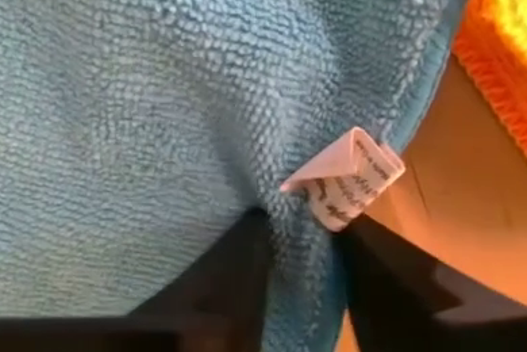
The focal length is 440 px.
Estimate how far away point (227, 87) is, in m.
0.090
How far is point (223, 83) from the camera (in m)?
0.090
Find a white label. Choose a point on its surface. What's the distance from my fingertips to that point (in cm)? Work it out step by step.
Where the fingertips would meet: pixel (307, 225), depth ≈ 10.9 cm
White label: pixel (349, 176), depth ≈ 9.1 cm
Ahead = object depth - fingertip depth = 9.1 - 10.9 = -1.8 cm
Right of the fingertips ≈ 0.7 cm
Down from the fingertips ≈ -1.3 cm
Straight-line distance = √(ahead² + right² + down²) = √((-1.8)² + 0.7² + (-1.3)²) = 2.3 cm
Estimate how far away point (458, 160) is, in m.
0.098
